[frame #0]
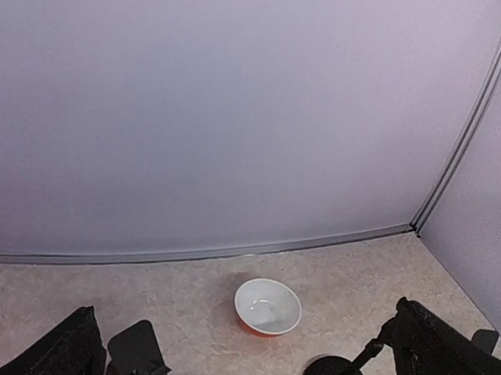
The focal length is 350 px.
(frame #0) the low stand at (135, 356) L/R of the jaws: left
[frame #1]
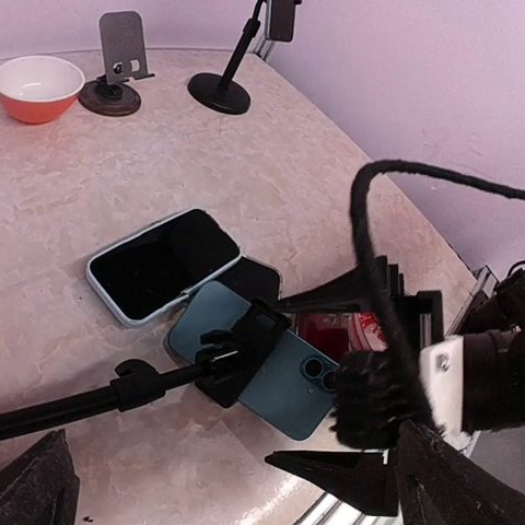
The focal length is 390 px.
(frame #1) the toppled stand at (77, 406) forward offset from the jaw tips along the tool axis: 3.4 inches
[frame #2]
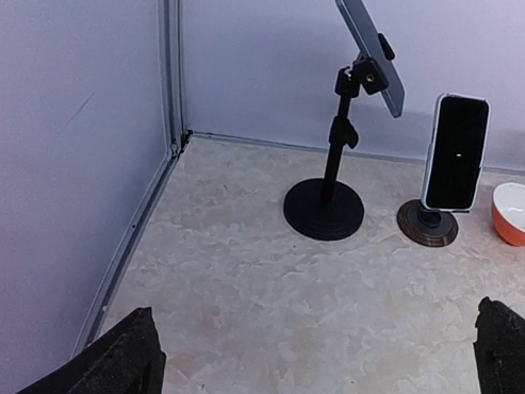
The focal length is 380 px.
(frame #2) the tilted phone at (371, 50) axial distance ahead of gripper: 12.3 inches
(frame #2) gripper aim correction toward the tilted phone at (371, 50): right: 2.3 inches and up: 0.4 inches
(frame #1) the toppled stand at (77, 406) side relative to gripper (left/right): left
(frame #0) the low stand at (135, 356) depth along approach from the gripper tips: 6.4 inches
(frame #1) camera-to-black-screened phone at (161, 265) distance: 13.7 inches
